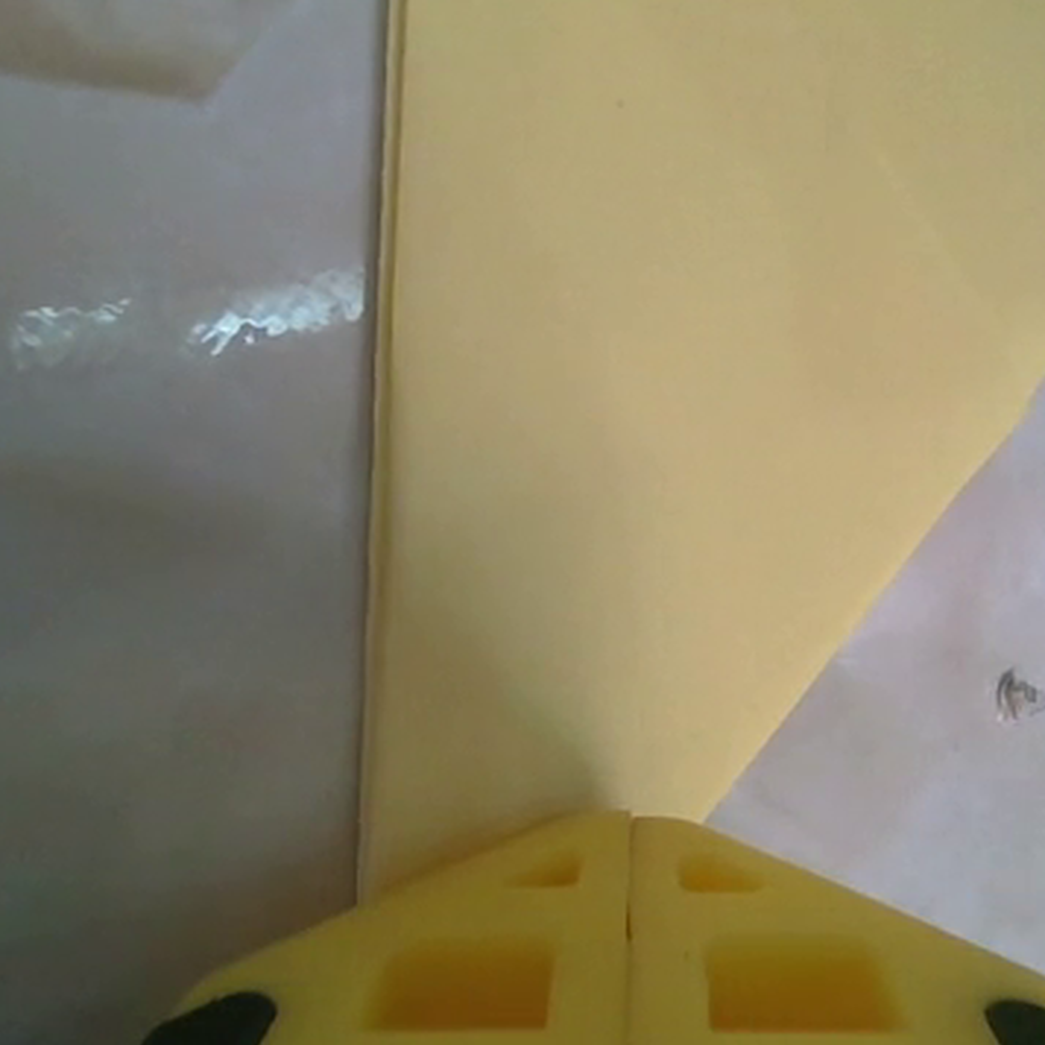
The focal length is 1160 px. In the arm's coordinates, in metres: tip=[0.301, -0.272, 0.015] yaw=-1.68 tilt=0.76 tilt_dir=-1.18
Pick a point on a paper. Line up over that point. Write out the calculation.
Paper: at (818, 65)
Spot straight below the gripper: (606, 864)
Offset right in the picture ≈ 0.021 m
Offset up in the picture ≈ 0.068 m
Picture right, in the arm's axes = (cos(yaw), sin(yaw)) = (cos(-1.68), sin(-1.68)) = (-0.109, -0.994)
Picture up, in the arm's axes = (-sin(yaw), cos(yaw)) = (0.994, -0.109)
Move = offset right * picture right + offset up * picture up = 0.021 * (-0.109, -0.994) + 0.068 * (0.994, -0.109) = (0.065, -0.028) m
New position = tip + move = (0.301, -0.272) + (0.065, -0.028) = (0.366, -0.300) m
Length of the move = sqrt(0.065^2 + (-0.028)^2) = 0.071 m
Lined up already (within 0.02 m)? 0.071 >= 0.02, so no
